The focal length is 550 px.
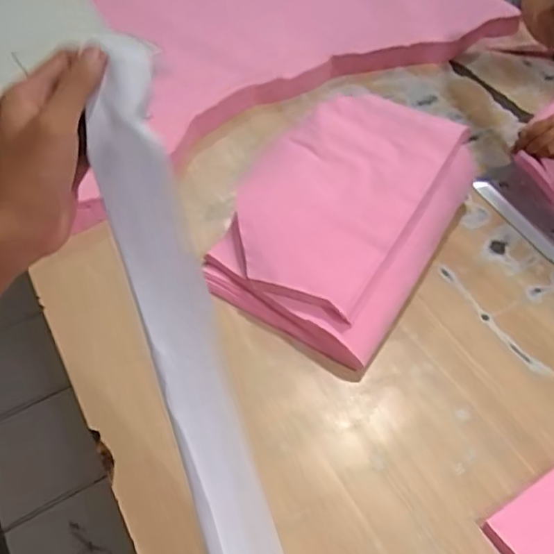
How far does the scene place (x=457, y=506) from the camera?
63.9 cm

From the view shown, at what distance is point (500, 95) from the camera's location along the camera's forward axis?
1197 mm

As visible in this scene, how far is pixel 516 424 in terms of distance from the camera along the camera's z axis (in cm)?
69.7

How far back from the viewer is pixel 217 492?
52.5 centimetres

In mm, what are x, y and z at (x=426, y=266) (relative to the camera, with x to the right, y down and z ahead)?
(231, -17, 857)

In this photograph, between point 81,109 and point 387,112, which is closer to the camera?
point 81,109

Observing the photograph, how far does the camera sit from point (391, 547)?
0.616 meters

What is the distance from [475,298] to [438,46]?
72.4 cm

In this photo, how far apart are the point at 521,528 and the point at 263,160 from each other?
60.5 centimetres

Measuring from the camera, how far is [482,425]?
0.696m

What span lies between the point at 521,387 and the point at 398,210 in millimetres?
290

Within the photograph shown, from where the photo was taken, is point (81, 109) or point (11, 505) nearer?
point (81, 109)

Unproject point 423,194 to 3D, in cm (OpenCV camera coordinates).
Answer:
(21.2, -11.9, 80.2)

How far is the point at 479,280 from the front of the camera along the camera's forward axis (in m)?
0.858

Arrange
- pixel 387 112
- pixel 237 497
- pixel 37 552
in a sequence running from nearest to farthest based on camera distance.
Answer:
pixel 237 497 < pixel 387 112 < pixel 37 552

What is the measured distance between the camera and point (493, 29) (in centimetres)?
135.5

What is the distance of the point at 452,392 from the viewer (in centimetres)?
72.3

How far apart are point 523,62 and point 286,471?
3.642ft

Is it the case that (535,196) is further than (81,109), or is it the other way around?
(535,196)

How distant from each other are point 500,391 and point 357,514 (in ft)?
0.824

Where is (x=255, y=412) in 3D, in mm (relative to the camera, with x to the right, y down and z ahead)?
(-27, 169, 693)

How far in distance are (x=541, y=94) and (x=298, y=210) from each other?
74.0 centimetres

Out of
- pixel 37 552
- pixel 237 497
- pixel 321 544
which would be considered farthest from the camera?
pixel 37 552
